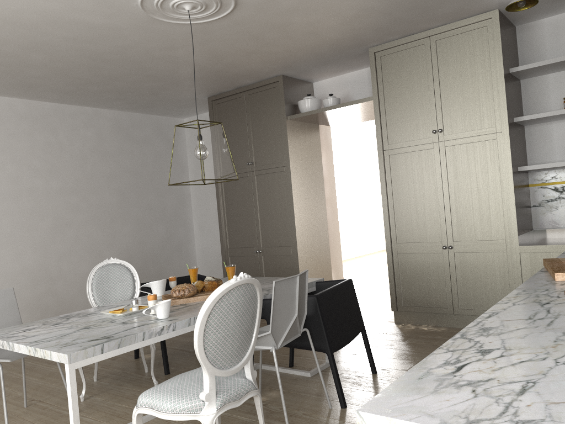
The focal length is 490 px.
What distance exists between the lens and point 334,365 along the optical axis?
2.56 m

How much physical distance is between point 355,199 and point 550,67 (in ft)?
22.1

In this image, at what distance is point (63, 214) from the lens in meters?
5.08

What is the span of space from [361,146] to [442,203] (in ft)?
21.3

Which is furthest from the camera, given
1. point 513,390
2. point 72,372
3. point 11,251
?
point 11,251

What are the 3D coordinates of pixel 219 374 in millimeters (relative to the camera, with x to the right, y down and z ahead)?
(-239, 619, 1870)

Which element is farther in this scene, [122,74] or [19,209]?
[19,209]

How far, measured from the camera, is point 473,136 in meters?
3.72

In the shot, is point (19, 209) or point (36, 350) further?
point (19, 209)

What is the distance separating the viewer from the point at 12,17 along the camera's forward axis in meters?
3.00

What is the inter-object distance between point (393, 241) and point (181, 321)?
237 centimetres

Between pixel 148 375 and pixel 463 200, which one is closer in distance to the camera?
pixel 148 375

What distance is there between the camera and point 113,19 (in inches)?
124

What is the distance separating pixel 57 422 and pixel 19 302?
2367mm

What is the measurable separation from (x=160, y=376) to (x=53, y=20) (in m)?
2.42

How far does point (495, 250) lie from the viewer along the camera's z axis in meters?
3.67

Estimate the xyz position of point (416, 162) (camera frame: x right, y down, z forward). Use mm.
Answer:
(1103, -410, 4015)

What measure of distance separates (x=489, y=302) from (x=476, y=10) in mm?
2165

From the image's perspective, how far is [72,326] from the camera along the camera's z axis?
2.39 meters

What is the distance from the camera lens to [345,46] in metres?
4.10

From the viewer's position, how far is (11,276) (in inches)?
183

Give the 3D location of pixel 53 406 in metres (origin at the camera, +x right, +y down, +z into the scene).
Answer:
(-1.38, 1.17, 2.94)

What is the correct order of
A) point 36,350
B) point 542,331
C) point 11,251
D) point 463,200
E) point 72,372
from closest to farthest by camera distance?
point 542,331 → point 72,372 → point 36,350 → point 463,200 → point 11,251
